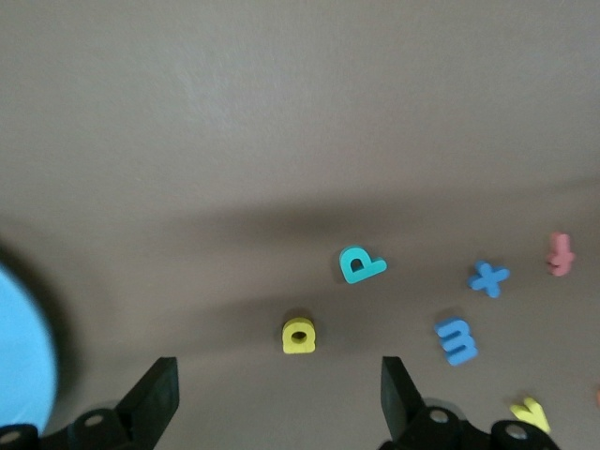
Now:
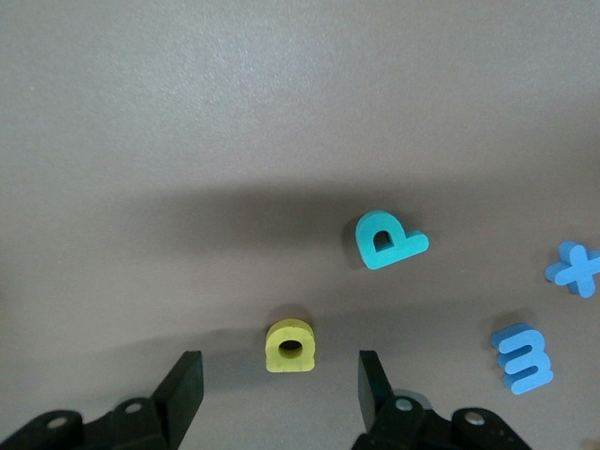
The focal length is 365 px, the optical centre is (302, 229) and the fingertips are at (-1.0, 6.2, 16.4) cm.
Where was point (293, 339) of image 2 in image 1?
[301, 330]
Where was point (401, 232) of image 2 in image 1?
[368, 259]
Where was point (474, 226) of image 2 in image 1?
[417, 252]
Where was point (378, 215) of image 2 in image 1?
[353, 248]
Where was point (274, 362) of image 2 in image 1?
[288, 346]
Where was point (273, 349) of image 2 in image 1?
[287, 337]
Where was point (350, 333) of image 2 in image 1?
[338, 325]
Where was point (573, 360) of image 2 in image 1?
[490, 340]
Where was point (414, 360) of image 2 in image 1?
[383, 344]
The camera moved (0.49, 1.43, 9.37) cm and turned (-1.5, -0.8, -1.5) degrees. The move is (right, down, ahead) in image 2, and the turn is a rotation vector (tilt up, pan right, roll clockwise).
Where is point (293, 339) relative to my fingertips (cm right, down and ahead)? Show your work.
Match in image 1: (301, 330)
Lens distortion: small
With the camera's turn undone = (301, 330) rotated by (1.5, 0.8, 1.5) degrees = (304, 320)
Parallax in y = 320 - 339 = -19 px
Pixels from centre = 320 - 229 = 91 px
Depth = (focal length * move down - pixels from centre * move ahead) / parallax = (365 * 1.43 - 91 * 9.37) / (-19) = (521.95 - 852.67) / (-19) = -330.72 / (-19) = 17.4 cm
Right of the camera = (x - centre x) * depth / focal length = (293 - 302) * 17.4 / 365 = -0.4 cm
Down from the camera = (y - centre y) * depth / focal length = (339 - 229) * 17.4 / 365 = 5.2 cm
From the fingertips = (right, down, depth) - fingertips = (-0.4, 5.2, 17.4) - (-1.0, 6.2, 16.4) = (0.6, -1.0, 1.0) cm
Would closing now pinch that exact spot? maybe
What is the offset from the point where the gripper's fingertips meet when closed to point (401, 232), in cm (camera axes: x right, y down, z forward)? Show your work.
Match in image 1: (368, 259)
Lens distortion: small
With the camera's turn undone = (368, 259) rotated by (1.5, 0.8, 1.5) degrees = (372, 251)
Parallax in x = 372 - 401 = -29 px
Pixels from centre = 372 - 302 = 70 px
Depth = (focal length * move right - pixels from centre * move ahead) / parallax = (365 * 0.49 - 70 * 9.37) / (-29) = (178.85 - 655.9) / (-29) = -477.05 / (-29) = 16.4 cm
Right of the camera = (x - centre x) * depth / focal length = (401 - 302) * 16.4 / 365 = 4.4 cm
Down from the camera = (y - centre y) * depth / focal length = (232 - 229) * 16.4 / 365 = 0.1 cm
From the fingertips = (right, down, depth) - fingertips = (4.4, 0.1, 16.4) - (-1.0, 6.2, 16.4) = (5.4, -6.1, 0.0) cm
Would closing now pinch that exact spot? no
